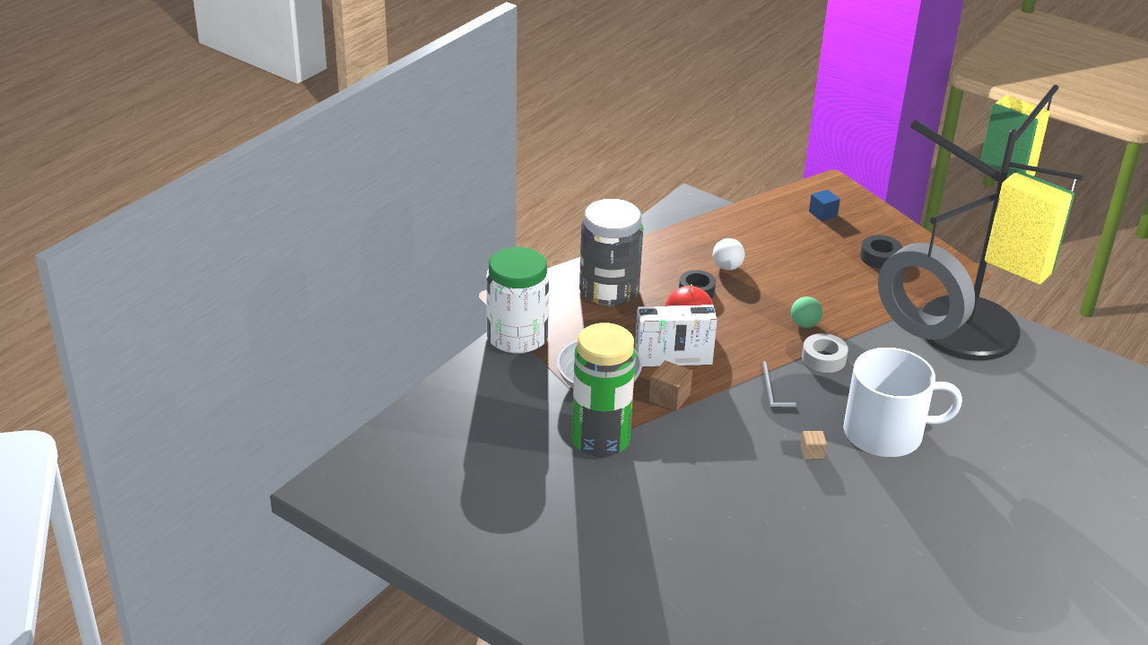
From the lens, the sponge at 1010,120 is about 1.82 metres away.
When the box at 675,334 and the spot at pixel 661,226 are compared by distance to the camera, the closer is the box at 675,334.
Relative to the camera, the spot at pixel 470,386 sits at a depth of 1.82 metres.
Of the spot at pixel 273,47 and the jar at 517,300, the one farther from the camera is the spot at pixel 273,47.
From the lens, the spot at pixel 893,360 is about 1.76 metres away.
